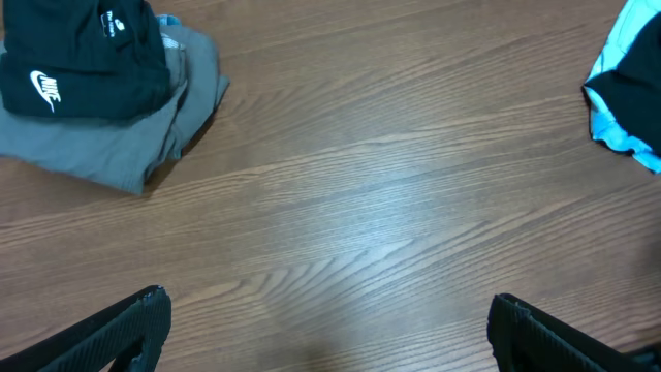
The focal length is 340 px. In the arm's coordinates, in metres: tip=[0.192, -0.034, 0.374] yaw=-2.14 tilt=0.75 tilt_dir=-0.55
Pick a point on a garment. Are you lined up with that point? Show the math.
Garment: at (108, 151)
Going straight down, the gripper lands at: (333, 290)
Error right in the picture: about -0.293 m
Error up in the picture: about 0.168 m
Picture right, in the arm's axes = (cos(yaw), sin(yaw)) = (cos(-2.14), sin(-2.14)) = (-0.539, -0.842)
Picture up, in the arm's axes = (-sin(yaw), cos(yaw)) = (0.842, -0.539)
Move = error right * picture right + error up * picture up = -0.293 * (-0.539, -0.842) + 0.168 * (0.842, -0.539) = (0.299, 0.156) m
New position = tip + move = (0.192, -0.034) + (0.299, 0.156) = (0.491, 0.122) m
Length of the move = sqrt(0.299^2 + 0.156^2) = 0.337 m
Lined up (within 0.02 m)? 0.337 >= 0.02, so no
